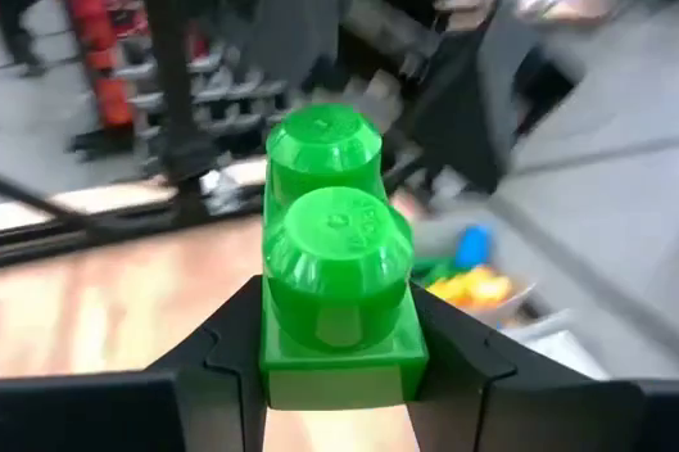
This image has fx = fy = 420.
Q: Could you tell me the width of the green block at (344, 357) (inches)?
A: About 1.0 in
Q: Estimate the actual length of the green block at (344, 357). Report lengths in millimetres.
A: About 65 mm
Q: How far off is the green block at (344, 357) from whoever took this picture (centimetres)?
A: About 7.5 cm
